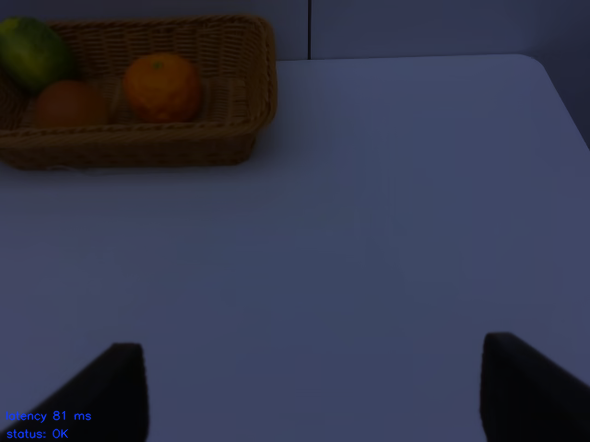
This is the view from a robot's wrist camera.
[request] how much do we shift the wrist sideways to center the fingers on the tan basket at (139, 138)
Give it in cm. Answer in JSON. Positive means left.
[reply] {"left_cm": 12.6}
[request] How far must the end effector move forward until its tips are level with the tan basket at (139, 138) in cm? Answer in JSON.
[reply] {"result_cm": 38.1}
